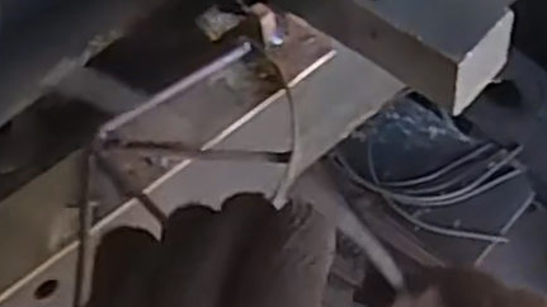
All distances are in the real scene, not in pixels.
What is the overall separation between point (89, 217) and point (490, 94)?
0.783 meters

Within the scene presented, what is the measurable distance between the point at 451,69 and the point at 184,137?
0.500 ft

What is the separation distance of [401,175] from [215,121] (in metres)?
0.644

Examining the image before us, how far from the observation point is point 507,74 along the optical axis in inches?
44.38

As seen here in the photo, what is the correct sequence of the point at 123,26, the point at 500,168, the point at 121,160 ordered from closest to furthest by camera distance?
the point at 121,160 → the point at 123,26 → the point at 500,168

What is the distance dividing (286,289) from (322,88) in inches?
15.22

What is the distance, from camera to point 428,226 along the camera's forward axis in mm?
1053

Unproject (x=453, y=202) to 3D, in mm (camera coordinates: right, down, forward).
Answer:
(234, 63, 1066)

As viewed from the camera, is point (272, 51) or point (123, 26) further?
point (123, 26)

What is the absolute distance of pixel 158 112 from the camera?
47.9 cm

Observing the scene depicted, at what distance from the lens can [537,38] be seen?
1.192 metres

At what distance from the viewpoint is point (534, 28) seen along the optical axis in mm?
1192

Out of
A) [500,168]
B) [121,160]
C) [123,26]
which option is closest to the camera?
[121,160]

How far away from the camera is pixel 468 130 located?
1107mm

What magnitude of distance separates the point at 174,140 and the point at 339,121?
212 millimetres

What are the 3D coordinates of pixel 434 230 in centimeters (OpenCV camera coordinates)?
(20.6, 9.8, 105.0)

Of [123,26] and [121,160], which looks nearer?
[121,160]

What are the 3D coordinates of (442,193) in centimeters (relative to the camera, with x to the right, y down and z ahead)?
(22.1, 5.2, 107.4)

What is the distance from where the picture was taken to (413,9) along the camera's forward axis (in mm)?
456

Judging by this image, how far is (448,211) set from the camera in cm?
106.1

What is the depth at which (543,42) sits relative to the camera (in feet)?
3.897

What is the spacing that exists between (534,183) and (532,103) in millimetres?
137
